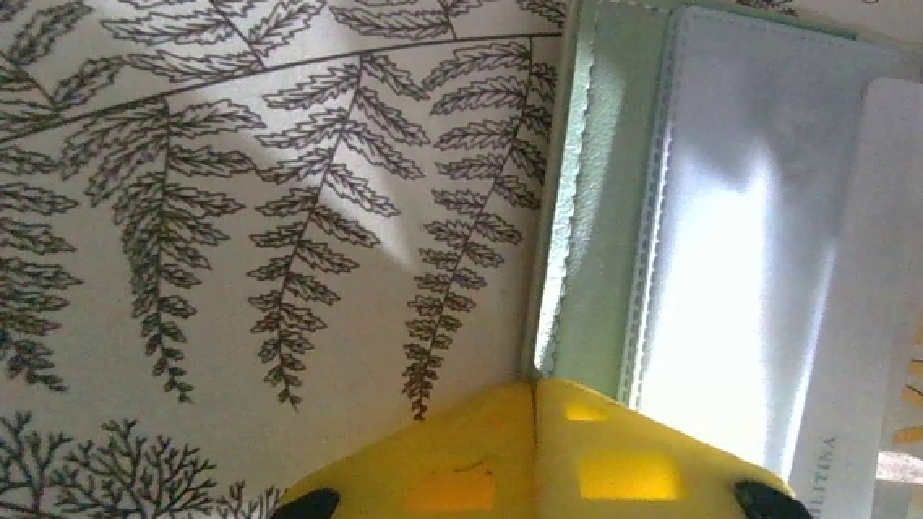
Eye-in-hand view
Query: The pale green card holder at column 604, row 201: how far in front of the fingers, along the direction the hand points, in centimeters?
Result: approx. 1.3 centimeters
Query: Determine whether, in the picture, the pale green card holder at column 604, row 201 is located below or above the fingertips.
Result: above
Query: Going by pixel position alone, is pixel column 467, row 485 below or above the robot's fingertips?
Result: below
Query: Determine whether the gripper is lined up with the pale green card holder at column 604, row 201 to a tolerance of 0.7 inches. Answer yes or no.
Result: no
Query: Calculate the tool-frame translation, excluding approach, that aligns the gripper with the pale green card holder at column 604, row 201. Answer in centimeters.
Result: right 1.0 centimeters, then up 2.9 centimeters
